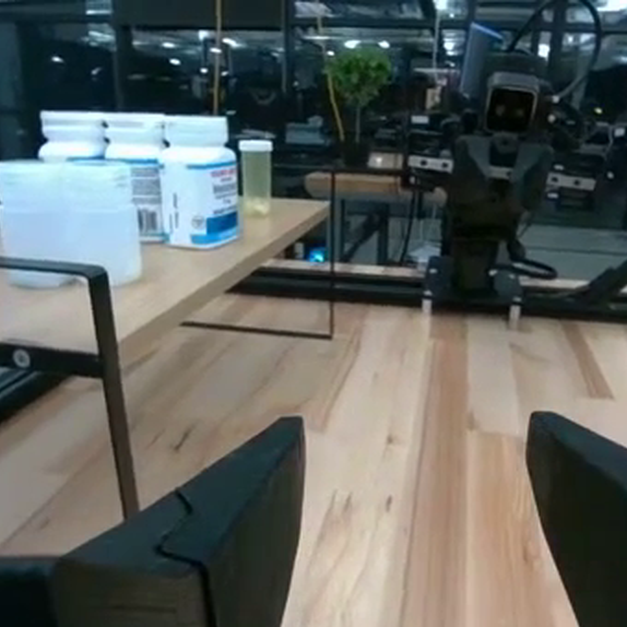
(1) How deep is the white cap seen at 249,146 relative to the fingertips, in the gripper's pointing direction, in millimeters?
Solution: 409 millimeters in the pointing direction.
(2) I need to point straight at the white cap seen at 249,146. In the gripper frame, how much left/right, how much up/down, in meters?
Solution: You'd move 0.101 meters to the left and 0.037 meters up.
